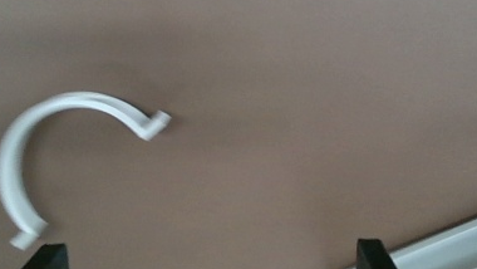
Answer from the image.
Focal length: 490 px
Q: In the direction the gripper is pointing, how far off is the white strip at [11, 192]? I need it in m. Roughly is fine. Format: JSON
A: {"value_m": 0.30}
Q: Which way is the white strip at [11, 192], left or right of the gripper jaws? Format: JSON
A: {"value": "left"}
